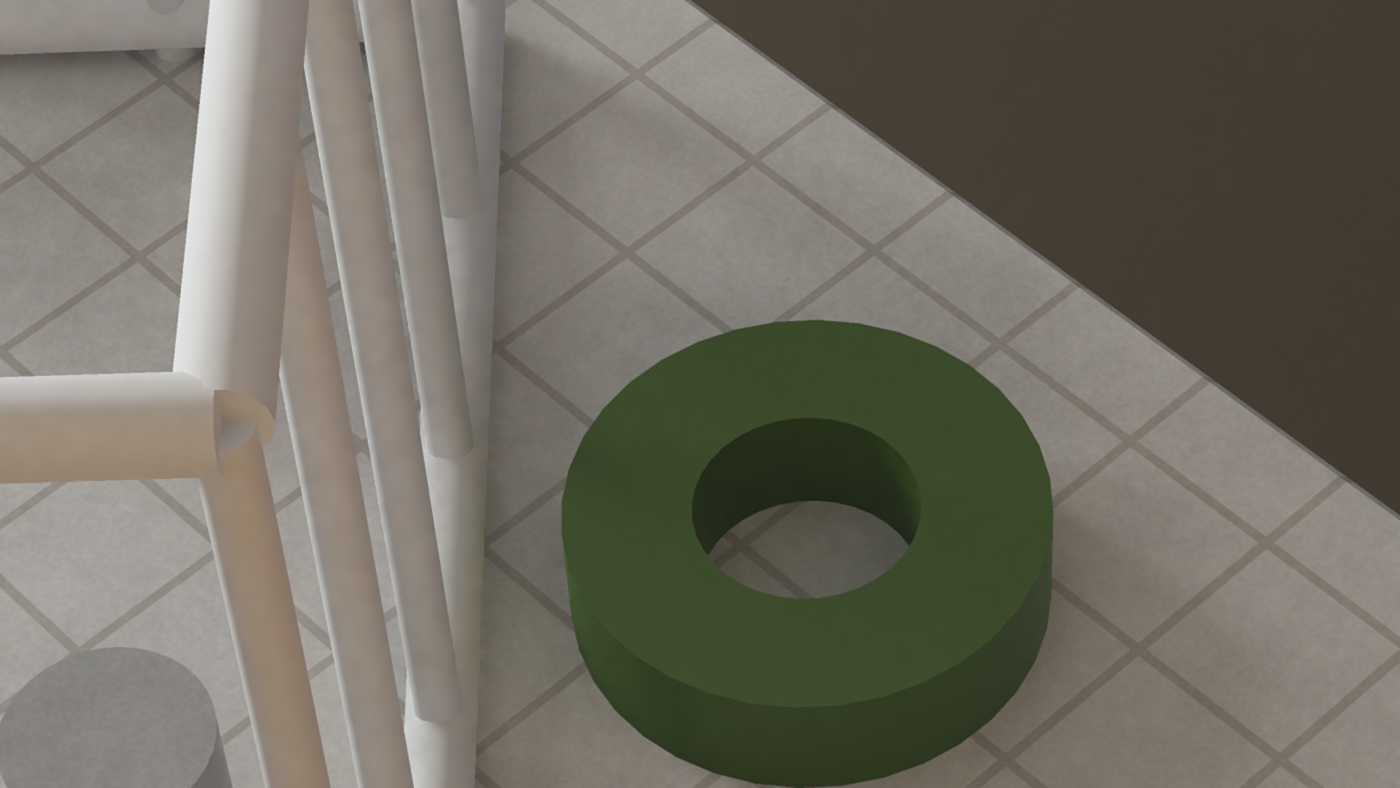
Operator: What is the distance between the camera and the spot at column 882, row 162? Reply in plain English.
Robot: Its depth is about 67.4 cm.
Operator: What is the distance between the camera and the spot at column 21, row 57? Reply in plain English.
Robot: Its depth is about 69.8 cm.
Operator: What is the distance between the camera and the spot at column 426, row 489? Reply in plain English.
Robot: Its depth is about 56.1 cm.
Operator: What is the distance between the camera and the spot at column 846, row 443? Reply in plain English.
Robot: Its depth is about 62.1 cm.
Operator: What is the distance between the camera and the spot at column 1158, row 98? Reply in plain English.
Robot: Its depth is about 112.4 cm.
Operator: What is the distance between the camera and the spot at column 994, row 59? Reply in plain English.
Robot: Its depth is about 117.5 cm.
Operator: Quick check: how far is the spot at column 994, row 59 from the spot at column 21, row 57? Reply in plain English.
Robot: My estimate is 51.3 cm.
Operator: What's the range from the camera to the spot at column 1159, row 585? Reply in plain English.
Robot: Depth: 62.0 cm.
